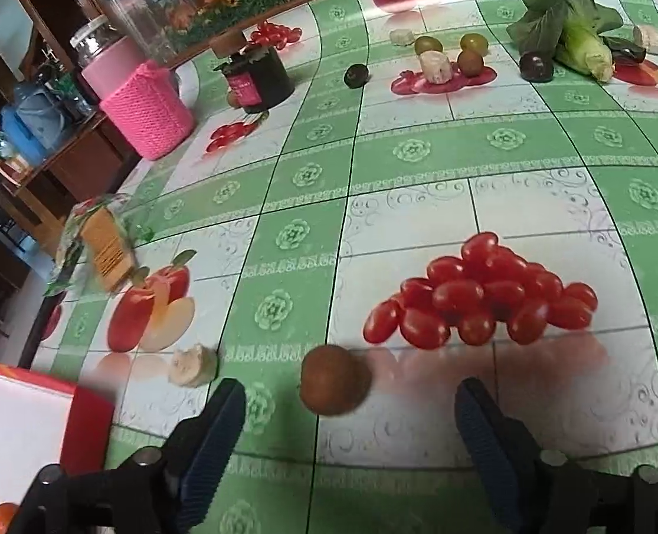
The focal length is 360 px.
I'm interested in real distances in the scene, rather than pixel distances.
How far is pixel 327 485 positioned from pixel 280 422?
33 millimetres

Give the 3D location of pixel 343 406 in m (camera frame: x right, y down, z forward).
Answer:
(0.005, 0.049, 0.121)

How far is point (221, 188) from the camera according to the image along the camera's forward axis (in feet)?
0.861

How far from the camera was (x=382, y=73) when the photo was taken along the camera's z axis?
0.970ft

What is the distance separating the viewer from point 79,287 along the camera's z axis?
0.919 ft

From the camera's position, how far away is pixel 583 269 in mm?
124

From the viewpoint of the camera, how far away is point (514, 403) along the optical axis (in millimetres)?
107

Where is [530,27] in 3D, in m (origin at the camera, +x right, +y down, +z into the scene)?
(0.165, -0.209, 0.224)

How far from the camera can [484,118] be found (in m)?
0.205

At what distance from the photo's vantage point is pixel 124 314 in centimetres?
22.3

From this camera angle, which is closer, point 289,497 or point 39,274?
point 289,497

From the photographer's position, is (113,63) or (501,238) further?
(113,63)

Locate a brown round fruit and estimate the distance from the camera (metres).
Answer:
[334, 380], 0.118 metres

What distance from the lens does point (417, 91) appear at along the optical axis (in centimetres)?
25.4

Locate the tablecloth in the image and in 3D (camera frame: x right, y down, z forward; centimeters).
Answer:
(530, 162), at (10.8, -5.9, 16.9)

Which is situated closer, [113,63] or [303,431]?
[303,431]

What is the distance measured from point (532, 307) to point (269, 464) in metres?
0.120

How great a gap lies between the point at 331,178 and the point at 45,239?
2313 mm

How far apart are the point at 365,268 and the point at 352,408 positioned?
0.065 meters
